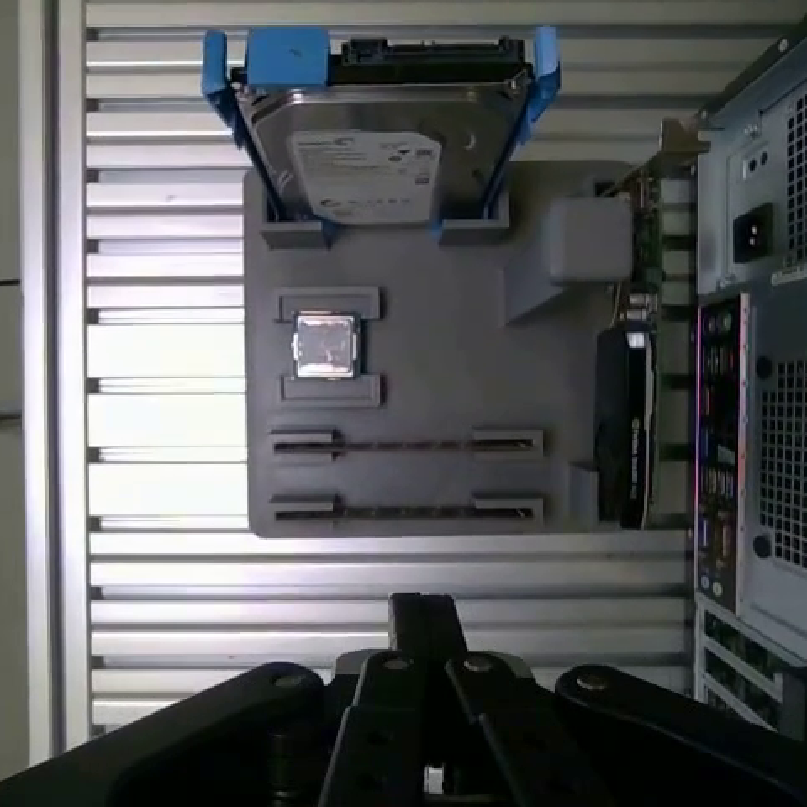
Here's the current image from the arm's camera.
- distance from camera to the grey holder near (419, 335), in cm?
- 36.7 centimeters
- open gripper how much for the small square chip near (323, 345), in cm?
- 3.4 centimeters
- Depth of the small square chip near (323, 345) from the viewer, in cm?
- 35.6 centimeters
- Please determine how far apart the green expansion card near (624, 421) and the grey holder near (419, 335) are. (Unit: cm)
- 12.1 centimeters
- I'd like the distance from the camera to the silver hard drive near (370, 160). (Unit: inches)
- 10.7 inches
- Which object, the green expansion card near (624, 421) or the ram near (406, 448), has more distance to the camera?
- The ram
